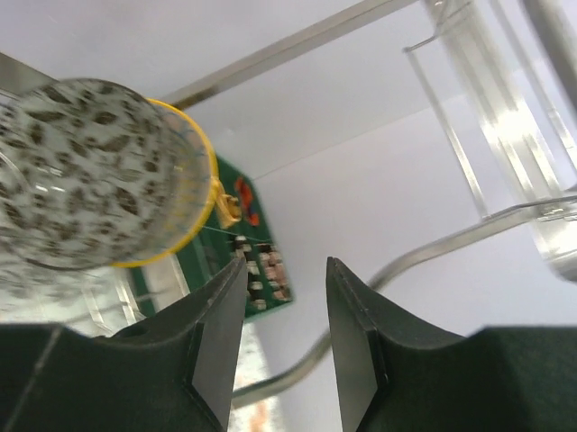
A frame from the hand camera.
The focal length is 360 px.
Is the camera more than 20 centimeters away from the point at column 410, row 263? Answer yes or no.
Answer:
Yes
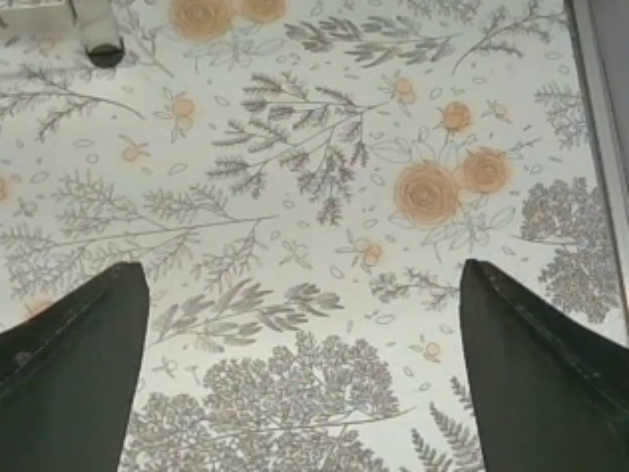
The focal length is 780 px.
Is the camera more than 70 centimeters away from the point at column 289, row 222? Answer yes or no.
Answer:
No
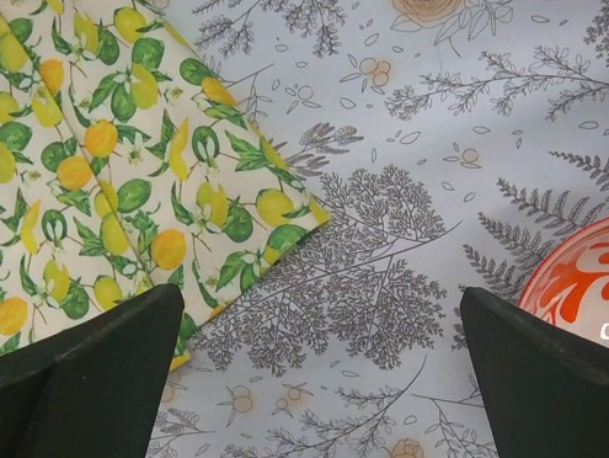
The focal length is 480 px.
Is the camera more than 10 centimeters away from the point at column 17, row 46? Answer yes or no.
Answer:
Yes
